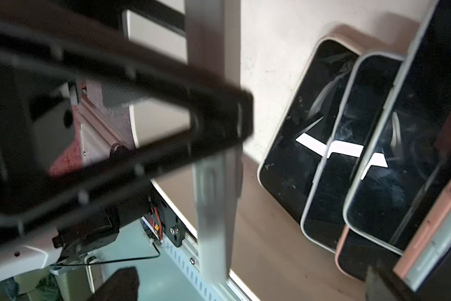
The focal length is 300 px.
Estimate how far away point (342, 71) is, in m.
0.216
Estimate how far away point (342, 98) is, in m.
0.202
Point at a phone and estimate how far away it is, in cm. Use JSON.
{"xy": [374, 70], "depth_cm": 18.0}
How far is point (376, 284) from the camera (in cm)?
9.1
